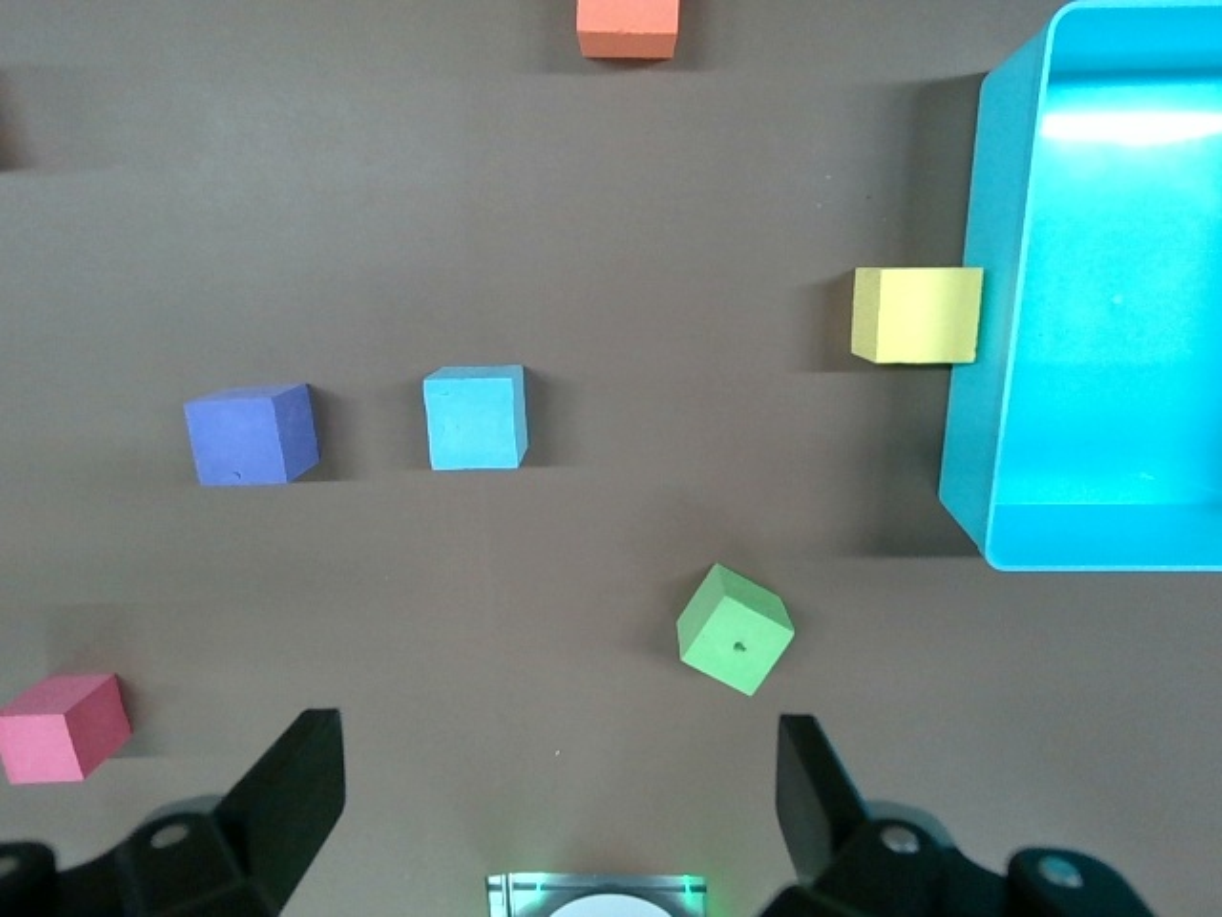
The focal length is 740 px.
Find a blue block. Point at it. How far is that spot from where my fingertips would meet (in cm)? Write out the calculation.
Where the fingertips would meet: pixel (567, 730), depth ≈ 16.4 cm
Blue block: pixel (252, 434), depth ≈ 49.6 cm
Ahead = object depth - fingertip depth = 49.6 - 16.4 = 33.2 cm
Right of the fingertips ≈ -23.4 cm
Down from the fingertips ≈ -7.8 cm
Total distance = √(ahead² + right² + down²) = √(33.2² + (-23.4)² + (-7.8)²) = 41.4 cm
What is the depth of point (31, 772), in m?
0.56
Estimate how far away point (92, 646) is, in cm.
60.9
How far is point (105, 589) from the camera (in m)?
0.59
